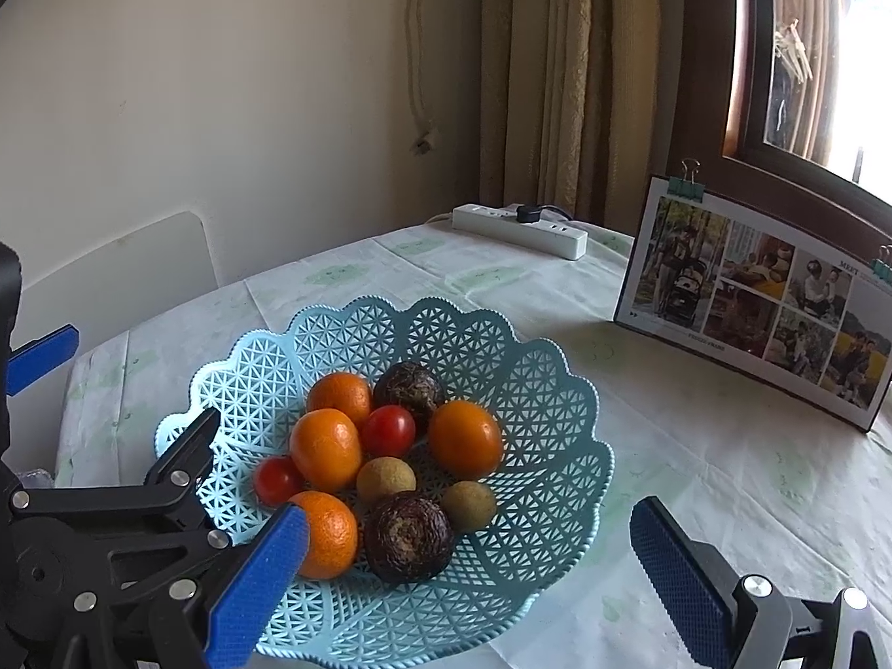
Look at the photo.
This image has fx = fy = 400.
The turquoise lattice basket at (355, 625) is the target; the vertical direction the smaller tan fruit at (383, 477) needs to travel in the image is down.
Vertical direction in the photo, the orange at (464, 439) to the turquoise lattice basket at (355, 625): down.
Relative to the orange at (464, 439), the turquoise lattice basket at (355, 625) in camera depth is closer.
Toward the turquoise lattice basket at (355, 625), the dark wrinkled fruit at (409, 539) needs a camera-frame move of 2 cm left, 3 cm down and 3 cm back.
